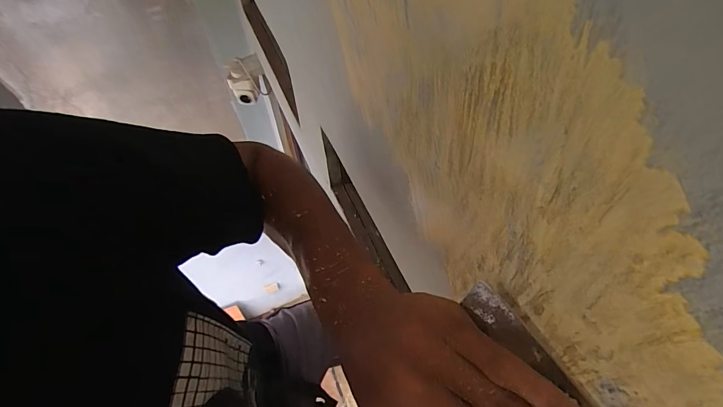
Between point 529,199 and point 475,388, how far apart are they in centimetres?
8.9

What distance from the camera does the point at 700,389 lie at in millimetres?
112

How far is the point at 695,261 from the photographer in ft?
0.326

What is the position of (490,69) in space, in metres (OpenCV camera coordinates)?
(0.049, -0.051, 0.150)

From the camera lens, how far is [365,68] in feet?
0.945

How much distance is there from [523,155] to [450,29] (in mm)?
63

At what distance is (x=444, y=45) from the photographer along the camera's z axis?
176mm

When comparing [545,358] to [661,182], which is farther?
[545,358]

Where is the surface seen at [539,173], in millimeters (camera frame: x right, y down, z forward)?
(65, -11, 143)

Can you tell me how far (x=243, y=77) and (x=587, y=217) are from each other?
1.058 meters

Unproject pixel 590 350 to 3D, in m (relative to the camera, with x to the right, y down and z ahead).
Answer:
(0.090, 0.058, 0.154)

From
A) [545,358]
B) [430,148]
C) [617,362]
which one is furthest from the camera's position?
[430,148]

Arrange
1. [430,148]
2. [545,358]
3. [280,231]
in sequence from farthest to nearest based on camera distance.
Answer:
1. [280,231]
2. [430,148]
3. [545,358]

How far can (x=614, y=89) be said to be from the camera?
0.102 meters

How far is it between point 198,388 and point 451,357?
0.576 feet

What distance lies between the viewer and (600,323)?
0.143 m

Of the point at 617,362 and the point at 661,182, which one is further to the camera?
the point at 617,362

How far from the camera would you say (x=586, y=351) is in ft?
0.518

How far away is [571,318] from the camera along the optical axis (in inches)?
6.23

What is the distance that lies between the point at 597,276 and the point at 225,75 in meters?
1.110

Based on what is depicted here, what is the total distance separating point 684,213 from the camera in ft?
0.319

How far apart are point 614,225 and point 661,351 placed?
0.042 meters

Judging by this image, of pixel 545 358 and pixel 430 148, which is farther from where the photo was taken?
pixel 430 148
